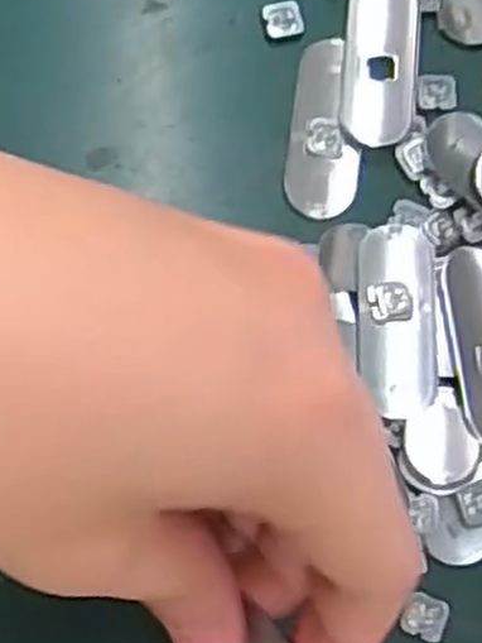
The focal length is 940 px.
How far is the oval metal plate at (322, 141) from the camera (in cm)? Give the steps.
Edges: (338, 38), (316, 221)
Real span ≈ 4.9 cm
Span in pixels = √((338 − 316)² + (221 − 38)²) = 184 px
Depth = focal length × real span / span in pixels = 940 × 4.9 / 184 = 25.0 cm
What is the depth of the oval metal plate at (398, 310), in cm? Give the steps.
Edges: (393, 223), (399, 420)
Real span ≈ 4.9 cm
Span in pixels = √((399 − 393)² + (420 − 223)²) = 197 px
Depth = focal length × real span / span in pixels = 940 × 4.9 / 197 = 23.4 cm
